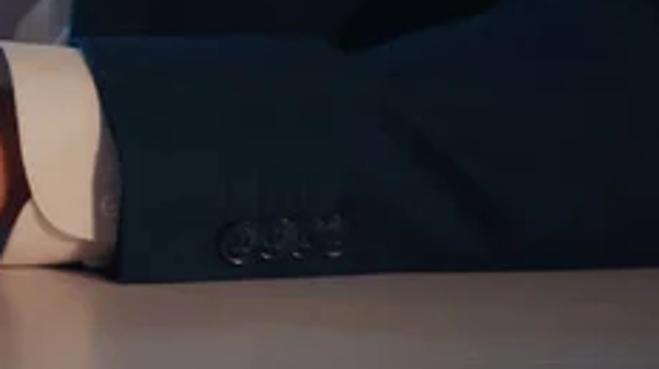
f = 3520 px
[request] What's the depth to the white shirt cuff at 58,160? Give it in metres.
[reply] It's roughly 1.37 m from the lens.
